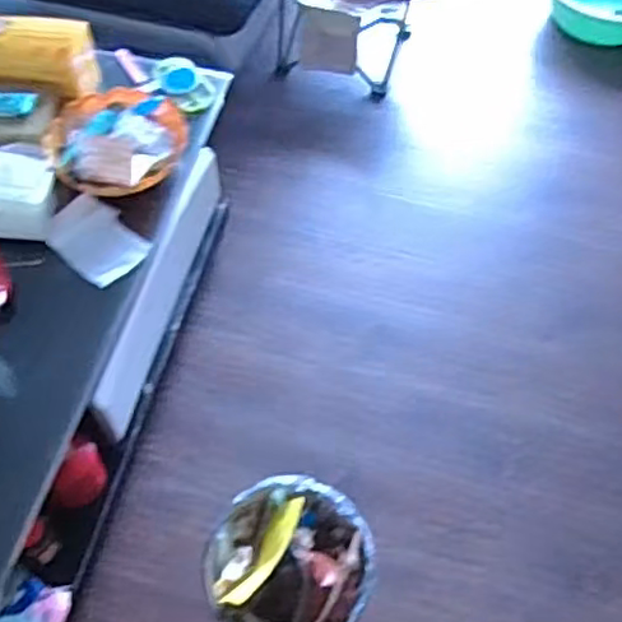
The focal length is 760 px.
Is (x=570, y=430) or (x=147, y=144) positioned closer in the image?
(x=147, y=144)

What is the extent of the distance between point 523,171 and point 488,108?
31.5 cm

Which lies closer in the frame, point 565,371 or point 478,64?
point 565,371

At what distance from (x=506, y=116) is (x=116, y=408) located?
1542 mm

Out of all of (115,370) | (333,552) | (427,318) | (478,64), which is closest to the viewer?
(333,552)

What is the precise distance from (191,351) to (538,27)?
1381mm

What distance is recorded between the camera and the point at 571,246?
1.701 m

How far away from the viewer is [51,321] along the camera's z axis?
1103 millimetres

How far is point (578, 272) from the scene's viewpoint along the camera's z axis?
1657 mm

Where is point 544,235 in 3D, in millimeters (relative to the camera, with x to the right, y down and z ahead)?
(524, -171, 1728)

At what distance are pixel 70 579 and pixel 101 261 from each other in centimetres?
52.1

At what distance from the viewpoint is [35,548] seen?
117.0cm

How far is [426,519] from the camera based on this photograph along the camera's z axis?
4.389 feet

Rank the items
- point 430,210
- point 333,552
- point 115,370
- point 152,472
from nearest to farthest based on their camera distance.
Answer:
point 333,552 → point 115,370 → point 152,472 → point 430,210

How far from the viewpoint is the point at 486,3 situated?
7.018ft

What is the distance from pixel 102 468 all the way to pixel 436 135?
1.515 meters

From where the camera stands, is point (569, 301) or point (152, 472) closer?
point (152, 472)

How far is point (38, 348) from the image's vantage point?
1.091 metres

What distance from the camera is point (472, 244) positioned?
171.9cm

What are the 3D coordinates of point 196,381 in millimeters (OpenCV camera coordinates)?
(-225, 139, 1496)

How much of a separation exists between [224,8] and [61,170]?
77.6 centimetres

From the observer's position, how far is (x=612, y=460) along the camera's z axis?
1393 mm

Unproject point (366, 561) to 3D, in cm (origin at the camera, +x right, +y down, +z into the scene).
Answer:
(7.8, 35.3, 108.5)
